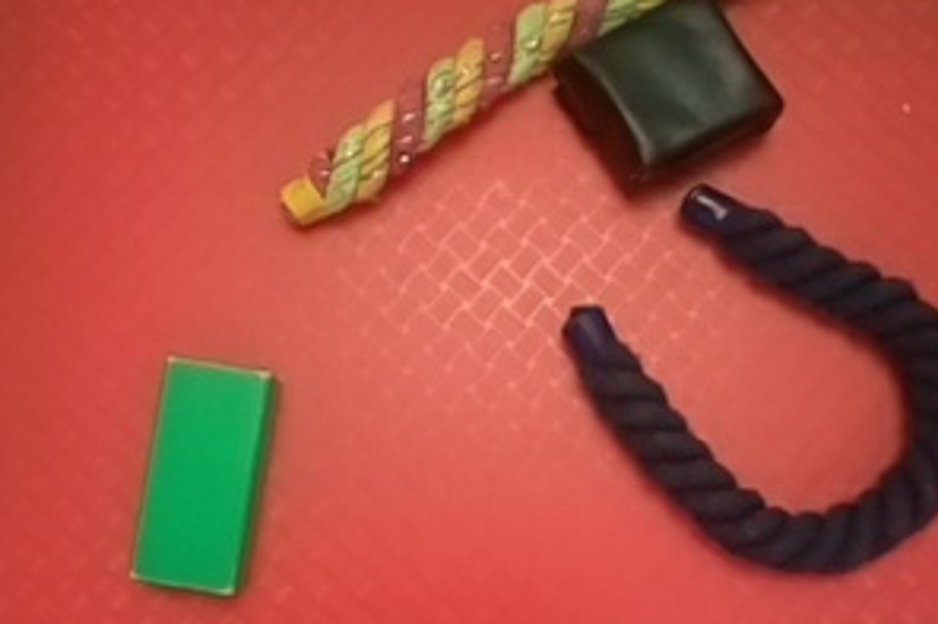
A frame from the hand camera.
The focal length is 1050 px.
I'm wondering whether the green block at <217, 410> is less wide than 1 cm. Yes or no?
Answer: No.
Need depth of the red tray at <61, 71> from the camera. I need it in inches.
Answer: 11.9 in or so.
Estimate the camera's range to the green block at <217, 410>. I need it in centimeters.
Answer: 28.1 cm from the camera.
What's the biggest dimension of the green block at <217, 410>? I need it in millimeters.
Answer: I'd guess 59 mm.
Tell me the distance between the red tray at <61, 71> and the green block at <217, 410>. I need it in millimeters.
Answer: Estimated: 116 mm.
